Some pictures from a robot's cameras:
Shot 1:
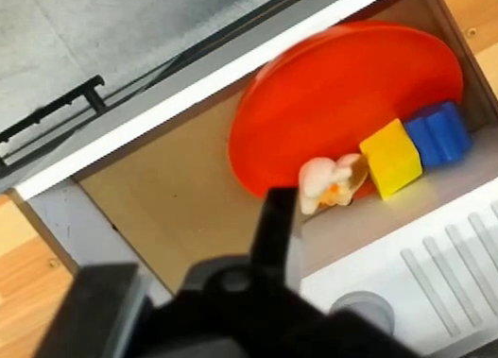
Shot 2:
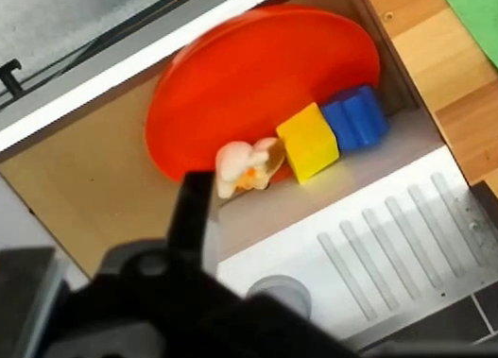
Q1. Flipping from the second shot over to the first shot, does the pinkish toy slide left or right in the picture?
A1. Right

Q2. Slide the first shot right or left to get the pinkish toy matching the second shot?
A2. Left

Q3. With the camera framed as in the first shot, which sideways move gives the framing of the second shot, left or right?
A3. Right

